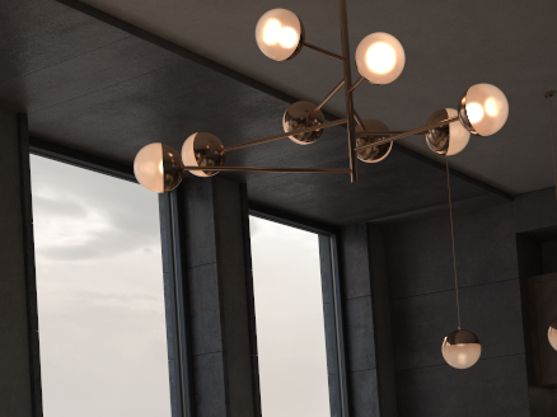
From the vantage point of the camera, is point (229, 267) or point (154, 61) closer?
point (154, 61)

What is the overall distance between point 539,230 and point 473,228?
55 centimetres

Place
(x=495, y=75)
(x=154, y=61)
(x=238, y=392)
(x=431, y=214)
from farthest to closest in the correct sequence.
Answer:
(x=431, y=214)
(x=238, y=392)
(x=495, y=75)
(x=154, y=61)

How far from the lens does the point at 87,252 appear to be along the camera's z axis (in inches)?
279

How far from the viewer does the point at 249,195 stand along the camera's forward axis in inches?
328

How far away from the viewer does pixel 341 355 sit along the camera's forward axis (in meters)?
9.09

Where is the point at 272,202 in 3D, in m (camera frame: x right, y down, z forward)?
(-0.04, -0.04, 8.56)

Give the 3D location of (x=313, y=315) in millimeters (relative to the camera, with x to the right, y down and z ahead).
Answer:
(270, 839, 8910)

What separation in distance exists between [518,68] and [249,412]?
2.93 meters

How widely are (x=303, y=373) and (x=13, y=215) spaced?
3.04 meters

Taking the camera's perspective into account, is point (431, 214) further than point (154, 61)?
Yes

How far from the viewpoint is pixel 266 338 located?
835 centimetres

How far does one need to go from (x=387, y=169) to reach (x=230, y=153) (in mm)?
1154

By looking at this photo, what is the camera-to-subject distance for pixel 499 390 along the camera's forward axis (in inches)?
339

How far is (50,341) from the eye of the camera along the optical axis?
22.0 feet

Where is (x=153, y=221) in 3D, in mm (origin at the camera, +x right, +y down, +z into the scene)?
(-817, 100, 7640)

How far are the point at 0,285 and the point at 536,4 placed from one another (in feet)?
10.1

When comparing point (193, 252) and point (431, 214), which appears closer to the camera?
point (193, 252)

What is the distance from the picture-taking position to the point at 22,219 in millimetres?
6391

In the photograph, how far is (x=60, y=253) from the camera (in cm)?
692

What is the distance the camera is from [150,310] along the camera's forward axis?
24.4 ft

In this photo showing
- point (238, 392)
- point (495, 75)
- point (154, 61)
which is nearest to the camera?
point (154, 61)

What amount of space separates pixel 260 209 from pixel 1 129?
8.36 ft
